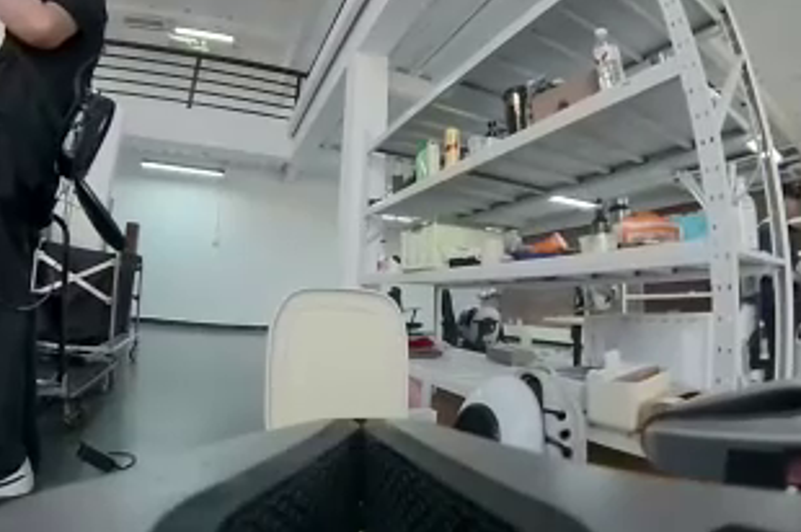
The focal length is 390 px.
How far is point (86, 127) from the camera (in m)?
0.95
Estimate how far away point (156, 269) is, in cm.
432.6
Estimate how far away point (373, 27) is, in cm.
223.7
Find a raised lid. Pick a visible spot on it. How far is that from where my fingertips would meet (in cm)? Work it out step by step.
Where the fingertips would meet: pixel (380, 402), depth ≈ 11.0 cm
Raised lid: pixel (337, 357), depth ≈ 46.8 cm
Forward = object depth − fingertip depth = 46.8 − 11.0 = 35.8 cm
Right of the fingertips ≈ -2.8 cm
Down from the fingertips ≈ 11.3 cm
Distance = √(forward² + right² + down²) = √(35.8² + (-2.8)² + 11.3²) = 37.6 cm
